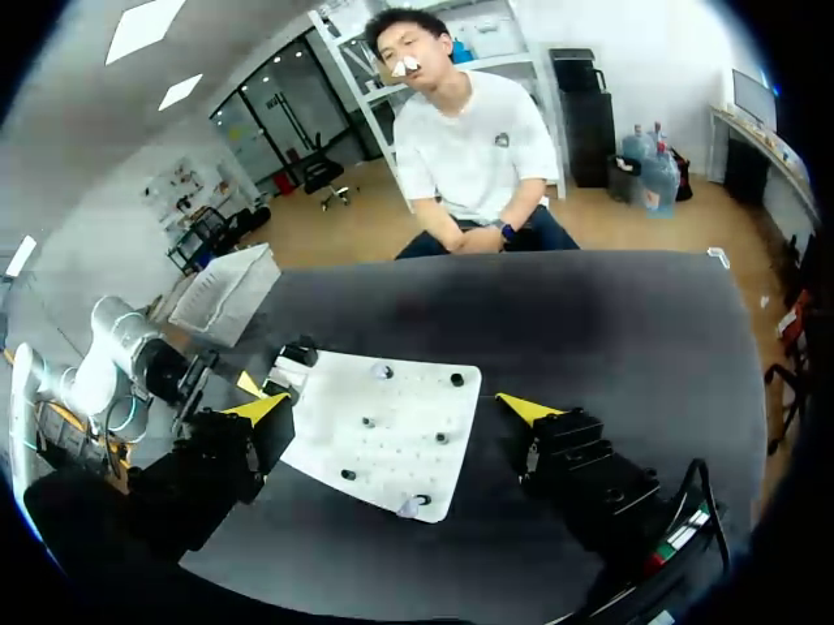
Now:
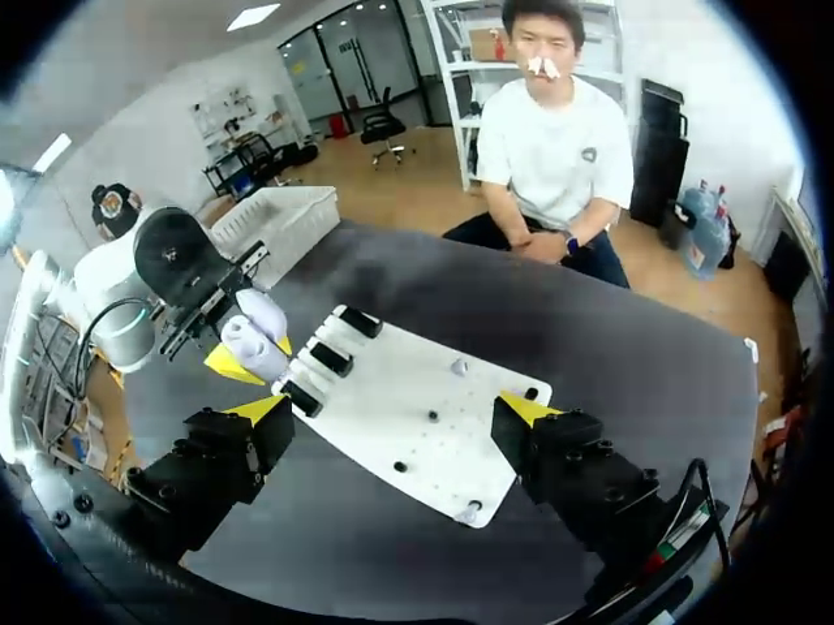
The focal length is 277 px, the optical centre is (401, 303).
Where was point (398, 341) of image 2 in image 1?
[332, 364]
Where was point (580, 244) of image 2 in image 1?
[516, 227]
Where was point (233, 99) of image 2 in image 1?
[179, 177]
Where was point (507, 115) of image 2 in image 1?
[416, 129]
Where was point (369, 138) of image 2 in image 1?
[312, 187]
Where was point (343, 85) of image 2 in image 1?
[278, 141]
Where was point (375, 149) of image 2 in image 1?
[322, 196]
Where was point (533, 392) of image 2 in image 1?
[458, 378]
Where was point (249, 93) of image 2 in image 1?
[193, 168]
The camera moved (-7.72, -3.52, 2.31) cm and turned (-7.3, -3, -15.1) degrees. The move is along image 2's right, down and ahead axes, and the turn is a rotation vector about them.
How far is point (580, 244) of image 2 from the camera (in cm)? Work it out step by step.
Match in image 1: (516, 227)
Lens distortion: too large to triangulate
Estimated depth ≈ 58.6 cm
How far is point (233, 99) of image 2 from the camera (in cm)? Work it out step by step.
Match in image 1: (179, 177)
Lens distortion: too large to triangulate
Estimated depth ≈ 271.7 cm
